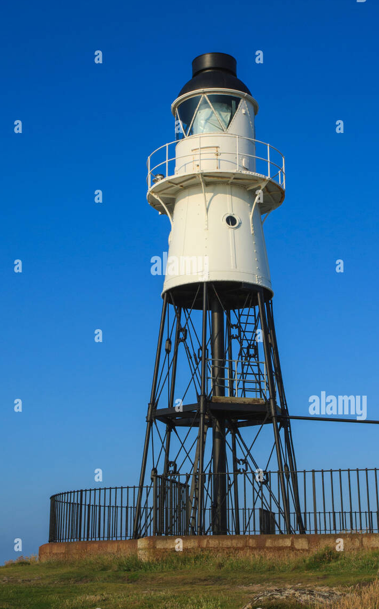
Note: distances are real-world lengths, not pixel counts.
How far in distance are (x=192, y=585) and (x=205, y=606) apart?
12.6 ft

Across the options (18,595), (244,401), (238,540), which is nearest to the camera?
(18,595)

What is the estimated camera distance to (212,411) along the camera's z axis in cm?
2710

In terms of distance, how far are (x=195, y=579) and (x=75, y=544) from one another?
23.5ft

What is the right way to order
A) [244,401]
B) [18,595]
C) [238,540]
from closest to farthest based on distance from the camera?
[18,595] → [238,540] → [244,401]

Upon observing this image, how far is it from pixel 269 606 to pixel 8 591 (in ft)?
26.7

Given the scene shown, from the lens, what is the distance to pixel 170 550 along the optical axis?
22.6 metres

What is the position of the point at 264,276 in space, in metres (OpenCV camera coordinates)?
(2.64, -0.97, 28.23)

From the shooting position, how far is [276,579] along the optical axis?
18300 millimetres

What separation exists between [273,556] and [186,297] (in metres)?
10.9

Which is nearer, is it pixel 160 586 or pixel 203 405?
pixel 160 586

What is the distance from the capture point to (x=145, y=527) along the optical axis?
26.2m

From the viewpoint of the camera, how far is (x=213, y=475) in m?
26.6

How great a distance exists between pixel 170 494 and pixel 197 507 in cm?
98

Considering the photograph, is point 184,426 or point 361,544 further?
point 184,426

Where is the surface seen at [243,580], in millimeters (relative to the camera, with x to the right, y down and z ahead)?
(1242, 6342, 18543)

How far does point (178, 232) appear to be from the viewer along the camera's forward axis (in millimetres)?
28912

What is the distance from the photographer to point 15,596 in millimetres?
17873

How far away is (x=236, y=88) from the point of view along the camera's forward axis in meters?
29.3

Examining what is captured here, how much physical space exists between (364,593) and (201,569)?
7.68 meters

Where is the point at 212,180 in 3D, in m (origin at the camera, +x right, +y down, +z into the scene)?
(0.80, -4.38, 28.40)

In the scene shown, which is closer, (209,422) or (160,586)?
(160,586)

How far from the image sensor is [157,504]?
1004 inches
